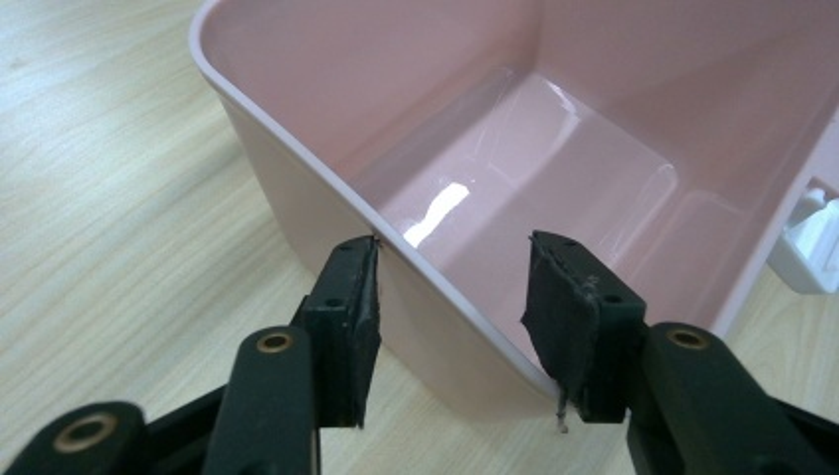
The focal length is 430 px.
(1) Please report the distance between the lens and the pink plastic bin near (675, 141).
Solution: The distance between the lens and the pink plastic bin near (675, 141) is 25.9cm.
